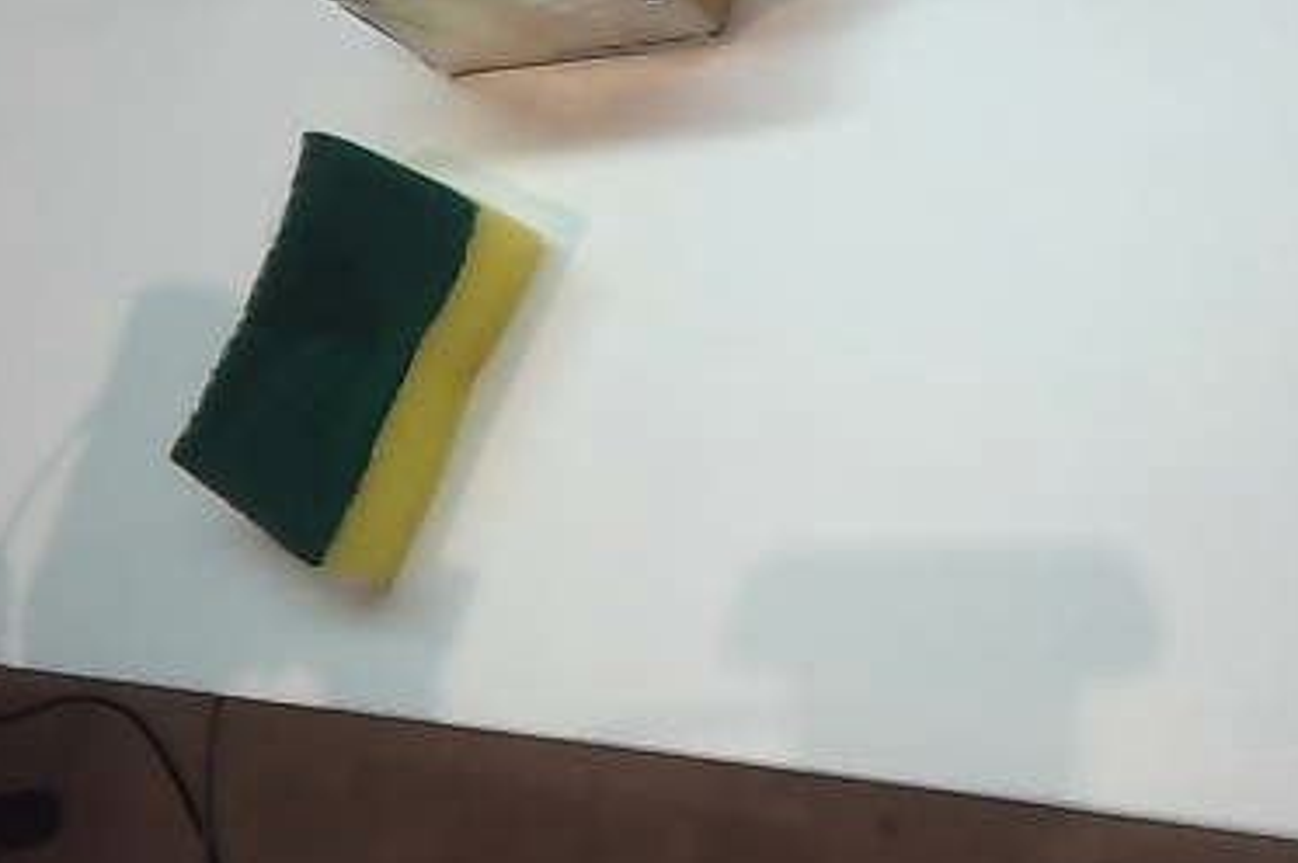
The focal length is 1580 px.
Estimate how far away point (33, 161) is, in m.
0.566
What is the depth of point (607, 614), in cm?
38.9
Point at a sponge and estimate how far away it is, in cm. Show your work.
Pixel: (391, 287)
Edges: (270, 533), (430, 181)
Apparent size = sqrt((430 - 270)^2 + (533 - 181)^2) = 387 px
Physical size ≈ 10.1 cm
Distance = focal length * physical size / apparent size = 1580 * 10.1 / 387 = 41.2 cm
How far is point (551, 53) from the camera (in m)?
0.420
